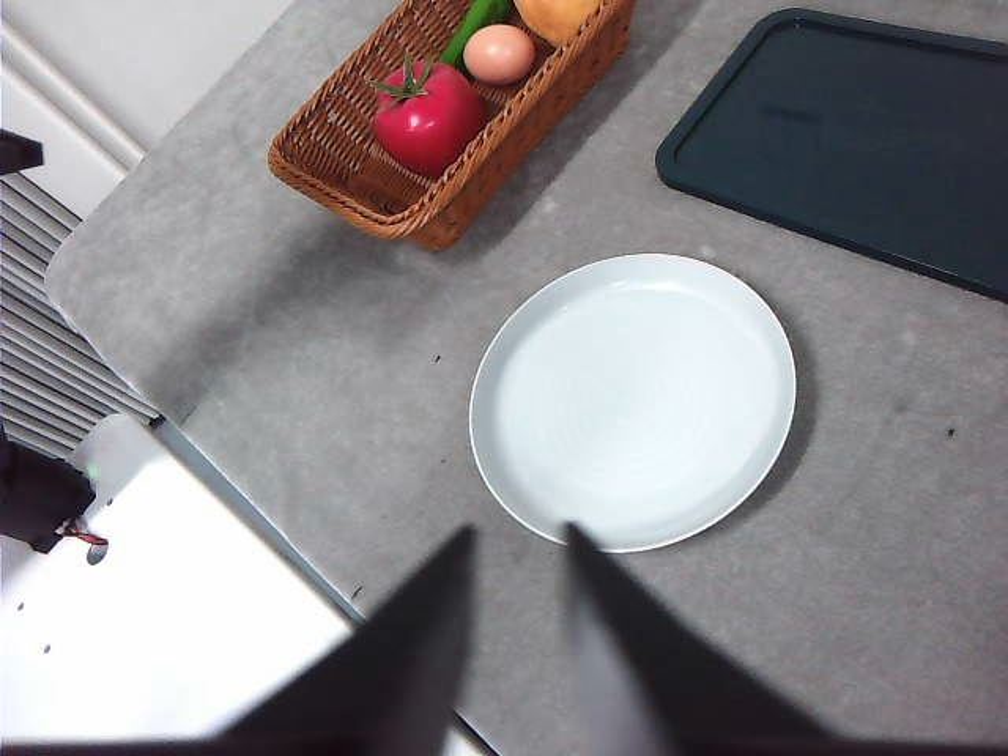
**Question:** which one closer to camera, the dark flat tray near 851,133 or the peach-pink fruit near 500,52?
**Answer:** the dark flat tray

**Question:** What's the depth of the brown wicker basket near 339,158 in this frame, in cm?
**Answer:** 59.7 centimetres

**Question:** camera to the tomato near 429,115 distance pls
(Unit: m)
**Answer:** 0.491 metres

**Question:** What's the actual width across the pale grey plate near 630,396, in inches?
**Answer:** 7.3 inches

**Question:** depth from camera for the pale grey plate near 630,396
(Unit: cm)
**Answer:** 41.3 centimetres

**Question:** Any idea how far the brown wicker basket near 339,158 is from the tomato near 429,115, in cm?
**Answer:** 13.8 centimetres

